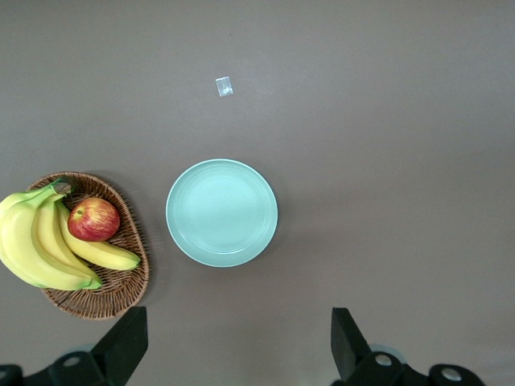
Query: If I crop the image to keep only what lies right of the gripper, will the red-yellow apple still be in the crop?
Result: no
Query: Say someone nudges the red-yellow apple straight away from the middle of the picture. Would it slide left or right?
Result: left
